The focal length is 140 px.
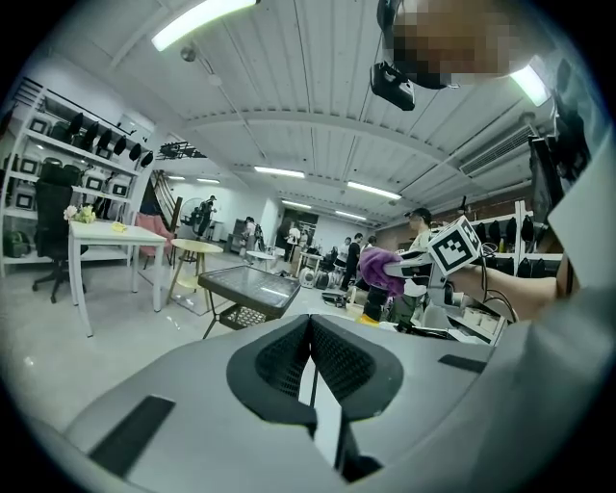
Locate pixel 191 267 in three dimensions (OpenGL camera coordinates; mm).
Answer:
(-2417, -491, -2545)

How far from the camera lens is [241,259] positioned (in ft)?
14.420

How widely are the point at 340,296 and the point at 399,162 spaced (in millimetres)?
2980

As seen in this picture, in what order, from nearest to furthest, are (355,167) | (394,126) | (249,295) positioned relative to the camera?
(249,295) → (394,126) → (355,167)

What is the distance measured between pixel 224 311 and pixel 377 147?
10.299 ft

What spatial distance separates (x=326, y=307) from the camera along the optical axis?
2.508 meters

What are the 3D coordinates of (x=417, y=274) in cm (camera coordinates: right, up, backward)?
(22.1, -6.3, -24.9)

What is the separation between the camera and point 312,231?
5066 millimetres

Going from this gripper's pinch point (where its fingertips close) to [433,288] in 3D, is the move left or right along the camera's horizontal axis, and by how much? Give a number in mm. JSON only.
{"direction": "right", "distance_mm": 234}

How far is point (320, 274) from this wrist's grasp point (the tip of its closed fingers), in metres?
3.647

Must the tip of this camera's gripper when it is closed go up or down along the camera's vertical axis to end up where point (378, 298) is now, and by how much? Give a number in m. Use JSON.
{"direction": "down", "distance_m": 0.033}

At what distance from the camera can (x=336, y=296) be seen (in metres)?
3.041

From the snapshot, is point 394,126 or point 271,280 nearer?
point 271,280

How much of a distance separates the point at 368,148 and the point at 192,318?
11.781 ft

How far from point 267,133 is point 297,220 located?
303.9 centimetres

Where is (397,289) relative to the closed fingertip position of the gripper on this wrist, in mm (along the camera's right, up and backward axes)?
(202, -52, -187)

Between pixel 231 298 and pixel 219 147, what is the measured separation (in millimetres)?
4094

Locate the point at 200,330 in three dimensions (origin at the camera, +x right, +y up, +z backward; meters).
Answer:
(-1.042, -0.854, -1.111)

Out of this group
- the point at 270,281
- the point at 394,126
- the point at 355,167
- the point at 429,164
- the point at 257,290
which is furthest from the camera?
the point at 355,167

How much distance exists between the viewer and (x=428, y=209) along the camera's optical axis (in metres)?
3.272

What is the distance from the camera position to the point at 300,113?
1.767 m

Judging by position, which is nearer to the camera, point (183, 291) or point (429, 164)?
point (183, 291)

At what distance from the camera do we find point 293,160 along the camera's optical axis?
330.9 cm

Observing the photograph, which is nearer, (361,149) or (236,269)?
(236,269)

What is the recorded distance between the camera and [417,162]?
2.100 metres

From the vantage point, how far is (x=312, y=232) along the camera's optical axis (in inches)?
199.77

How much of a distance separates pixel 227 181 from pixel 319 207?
3.502 meters
